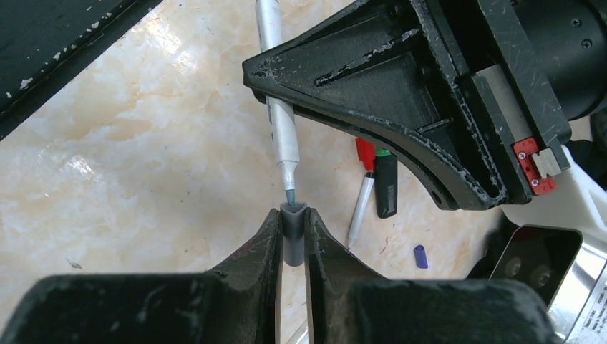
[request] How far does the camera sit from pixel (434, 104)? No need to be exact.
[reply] about 13 cm
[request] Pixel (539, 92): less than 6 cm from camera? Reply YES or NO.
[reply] NO
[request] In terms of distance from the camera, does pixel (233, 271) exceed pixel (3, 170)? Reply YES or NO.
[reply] NO
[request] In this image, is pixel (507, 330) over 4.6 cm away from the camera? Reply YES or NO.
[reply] NO
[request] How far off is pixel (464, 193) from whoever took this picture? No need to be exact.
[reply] about 12 cm
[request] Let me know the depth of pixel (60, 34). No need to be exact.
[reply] about 19 cm
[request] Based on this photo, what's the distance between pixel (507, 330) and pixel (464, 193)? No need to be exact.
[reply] about 10 cm
